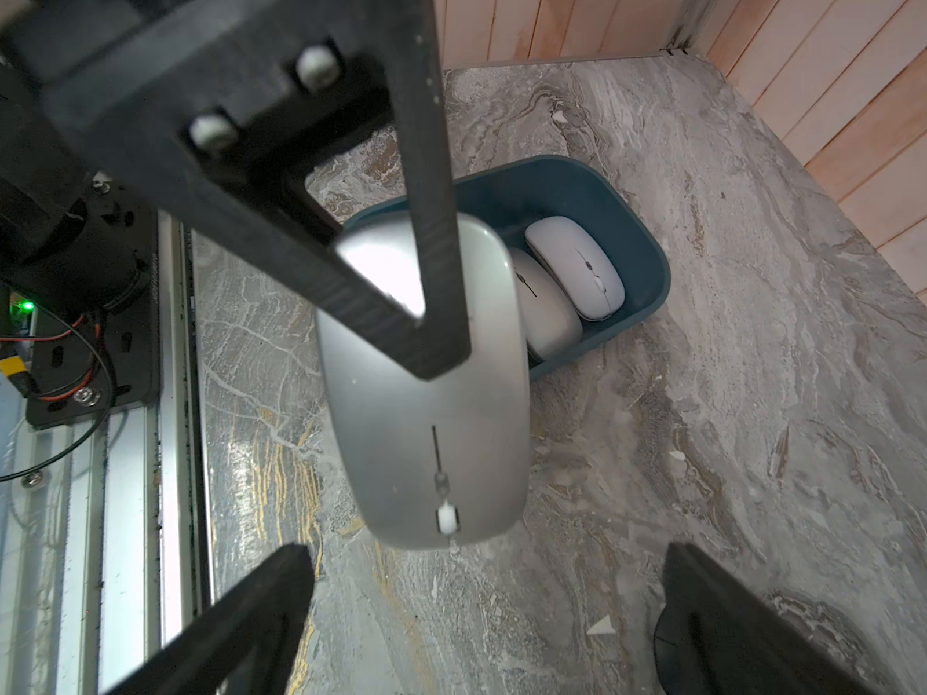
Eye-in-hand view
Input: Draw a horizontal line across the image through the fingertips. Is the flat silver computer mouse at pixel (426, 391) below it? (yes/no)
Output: no
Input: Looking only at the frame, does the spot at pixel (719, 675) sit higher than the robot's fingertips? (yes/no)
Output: no
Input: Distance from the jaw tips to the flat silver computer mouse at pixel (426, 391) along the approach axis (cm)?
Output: approximately 2.6 cm
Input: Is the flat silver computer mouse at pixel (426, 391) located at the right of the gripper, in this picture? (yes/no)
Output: no
